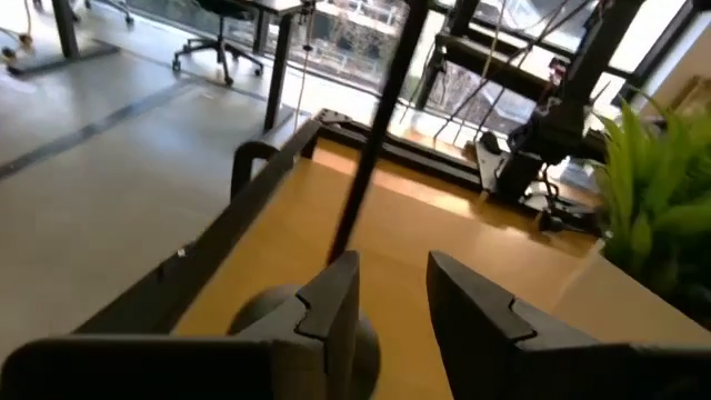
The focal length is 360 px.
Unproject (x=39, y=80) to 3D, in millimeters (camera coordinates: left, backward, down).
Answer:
(1915, -2135, -739)

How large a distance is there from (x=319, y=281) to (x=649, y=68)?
3.96 m

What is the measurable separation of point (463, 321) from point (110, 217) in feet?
5.80

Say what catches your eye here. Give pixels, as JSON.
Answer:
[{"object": "rod", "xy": [372, 156]}]

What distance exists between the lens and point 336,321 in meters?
0.07

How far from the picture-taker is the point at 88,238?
4.526ft

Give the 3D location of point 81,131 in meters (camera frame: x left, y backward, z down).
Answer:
(1.460, -1.874, -0.380)

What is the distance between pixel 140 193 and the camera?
64.63 inches

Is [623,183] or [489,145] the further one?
[489,145]

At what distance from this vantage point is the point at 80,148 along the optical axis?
5.822 feet

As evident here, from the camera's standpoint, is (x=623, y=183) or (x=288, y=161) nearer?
(x=623, y=183)

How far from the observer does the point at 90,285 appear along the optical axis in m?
1.24

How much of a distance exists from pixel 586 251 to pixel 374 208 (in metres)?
0.50

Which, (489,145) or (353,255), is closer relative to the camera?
(353,255)

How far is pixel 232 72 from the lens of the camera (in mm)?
2967

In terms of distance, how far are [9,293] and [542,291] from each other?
5.078 feet

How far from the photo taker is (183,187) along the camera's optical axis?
1754mm

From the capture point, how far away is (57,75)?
2.23 meters
